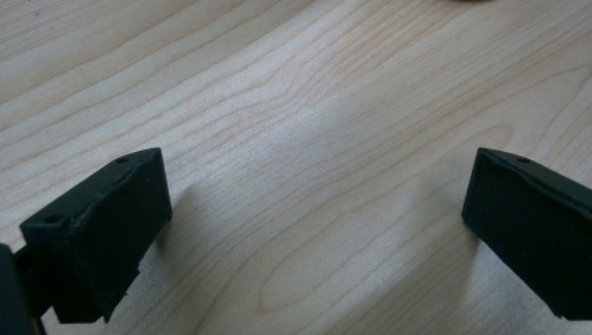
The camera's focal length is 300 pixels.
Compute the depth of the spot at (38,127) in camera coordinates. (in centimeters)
10.8cm
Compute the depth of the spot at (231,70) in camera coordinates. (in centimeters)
11.8cm
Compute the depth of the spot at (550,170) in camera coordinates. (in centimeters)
7.0cm
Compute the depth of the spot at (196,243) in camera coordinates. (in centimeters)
9.4cm
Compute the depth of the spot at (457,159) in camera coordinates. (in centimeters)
10.5cm
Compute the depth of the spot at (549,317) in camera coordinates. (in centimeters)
8.7cm
